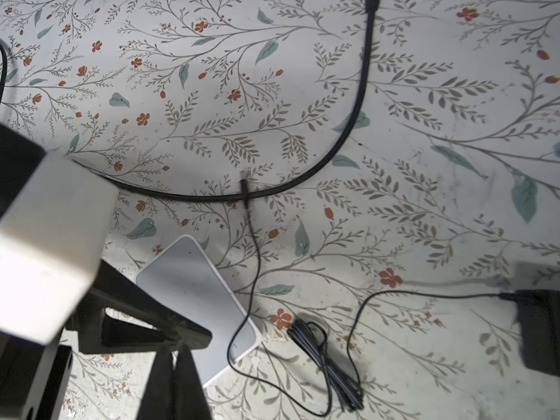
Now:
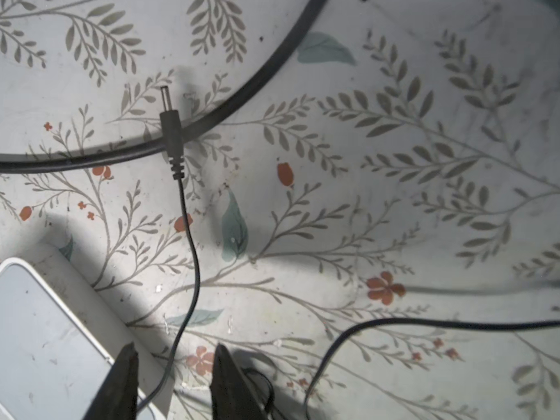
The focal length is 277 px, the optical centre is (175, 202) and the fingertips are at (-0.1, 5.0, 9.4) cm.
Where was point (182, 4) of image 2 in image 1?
[278, 139]
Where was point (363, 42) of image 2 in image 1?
[362, 160]
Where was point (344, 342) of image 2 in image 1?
[369, 308]
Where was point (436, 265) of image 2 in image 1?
[417, 266]
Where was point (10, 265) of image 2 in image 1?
[182, 238]
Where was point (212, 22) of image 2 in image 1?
[292, 147]
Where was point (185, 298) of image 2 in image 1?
[272, 277]
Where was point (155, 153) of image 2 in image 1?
[260, 197]
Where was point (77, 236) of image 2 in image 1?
[211, 236]
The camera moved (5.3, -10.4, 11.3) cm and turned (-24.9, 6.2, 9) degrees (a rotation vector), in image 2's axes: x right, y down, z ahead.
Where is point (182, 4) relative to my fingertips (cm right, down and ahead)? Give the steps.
In image 1: (278, 139)
Lens distortion: small
Corrected for the turn = (278, 139) rotated by (24.9, -6.2, -9) degrees = (241, -24)
Parallax in x = 241 - 182 = 59 px
Pixels from centre = 241 - 175 = 66 px
Depth = (focal length * move right - pixels from centre * move ahead) / parallax = (277 * 5.3 - 66 * 11.3) / 59 = (1468.1 - 745.8) / 59 = 722.3 / 59 = 12.2 cm
Right of the camera ~ 0.3 cm
Down from the camera ~ -8.2 cm
Offset = (right, down, depth) - fingertips = (0.3, -8.2, 12.2) - (-0.1, 5.0, 9.4) = (0.4, -13.2, 2.8) cm
Between the fingers? no
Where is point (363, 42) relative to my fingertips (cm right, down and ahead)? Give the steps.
In image 1: (362, 160)
Lens distortion: small
Corrected for the turn = (362, 160) rotated by (24.9, -6.2, -9) degrees = (333, -6)
Parallax in y = -6 - 42 = -48 px
Pixels from centre = -6 - 202 = -208 px
Depth = (focal length * move down - pixels from centre * move ahead) / parallax = (277 * (-10.4) - (-208) * 11.3) / (-48) = (-2880.8 - (-2350.4)) / (-48) = -530.4 / (-48) = 11.0 cm
Right of the camera ~ 7.5 cm
Down from the camera ~ -6.0 cm
Offset = (right, down, depth) - fingertips = (7.5, -6.0, 11.0) - (-0.1, 5.0, 9.4) = (7.6, -11.0, 1.6) cm
Between the fingers? no
